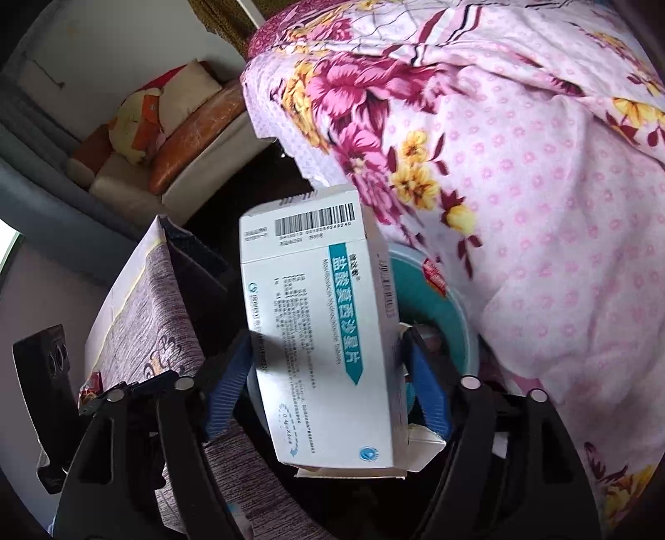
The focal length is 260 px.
What's the range from the camera to the surface at 392,440, in centimetres? 8.9cm.
Depth of the surface at 512,157 from the viewer, in centimetres? 9.6cm.
Relative to the camera, is the surface at 176,204 farther off than the surface at 121,277? Reply YES or NO. YES.
What's the distance between the surface at 392,440 and the surface at 271,316, in centimetres? 7.8cm.
what is distance between the surface at 330,64 and the surface at 176,204
Use centimetres. 105.5cm.
Give me the depth of the surface at 271,316. Use centimetres. 11.2cm.
How far off is the surface at 276,410 from whoever took this picture, in centimetres? 10.6cm.
